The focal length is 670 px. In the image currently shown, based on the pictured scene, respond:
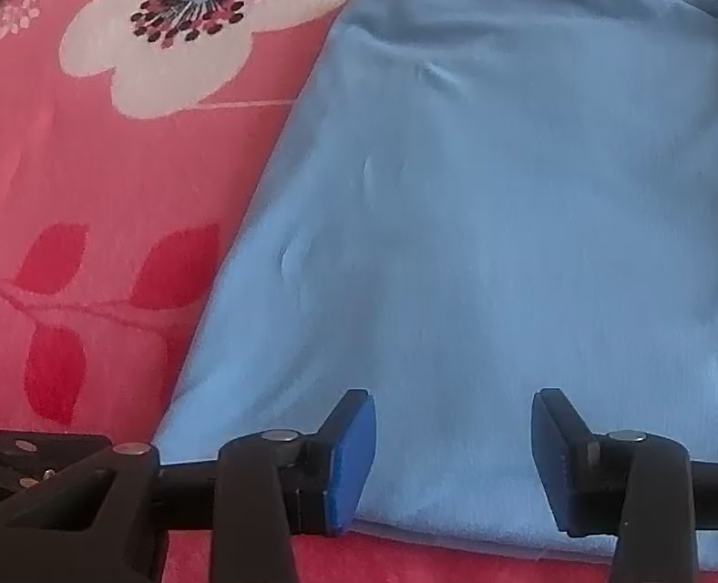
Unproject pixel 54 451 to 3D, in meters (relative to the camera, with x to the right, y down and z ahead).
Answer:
(-0.098, 0.051, 0.197)

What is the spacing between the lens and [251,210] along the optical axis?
0.991 feet

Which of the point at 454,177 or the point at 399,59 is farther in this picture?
the point at 399,59

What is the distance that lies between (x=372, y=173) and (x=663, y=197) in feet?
0.40

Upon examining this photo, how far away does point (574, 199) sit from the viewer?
253 mm

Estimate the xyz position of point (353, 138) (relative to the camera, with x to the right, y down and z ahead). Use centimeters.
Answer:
(-0.3, -6.9, 30.3)

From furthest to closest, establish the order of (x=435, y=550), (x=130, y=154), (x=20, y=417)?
(x=130, y=154) → (x=20, y=417) → (x=435, y=550)

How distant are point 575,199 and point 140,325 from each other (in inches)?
7.86

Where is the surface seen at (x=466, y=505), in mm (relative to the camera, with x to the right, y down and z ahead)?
(32, 67, 204)

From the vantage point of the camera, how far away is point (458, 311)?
0.24m

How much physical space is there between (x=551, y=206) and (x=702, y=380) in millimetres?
91

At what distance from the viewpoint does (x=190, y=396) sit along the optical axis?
0.26 metres

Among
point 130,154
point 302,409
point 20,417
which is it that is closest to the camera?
point 302,409

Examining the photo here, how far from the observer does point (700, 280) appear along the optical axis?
0.717ft

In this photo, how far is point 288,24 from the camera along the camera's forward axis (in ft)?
1.31

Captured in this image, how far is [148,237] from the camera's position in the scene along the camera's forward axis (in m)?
0.33

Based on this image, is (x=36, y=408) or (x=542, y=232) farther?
(x=36, y=408)

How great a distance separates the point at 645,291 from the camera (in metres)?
0.22

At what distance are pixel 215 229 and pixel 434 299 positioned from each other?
12.7 cm

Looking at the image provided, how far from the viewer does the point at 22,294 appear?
1.112 feet

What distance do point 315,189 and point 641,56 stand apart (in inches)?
6.38

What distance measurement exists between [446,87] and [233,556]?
0.27 meters

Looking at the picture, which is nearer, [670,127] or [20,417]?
[670,127]
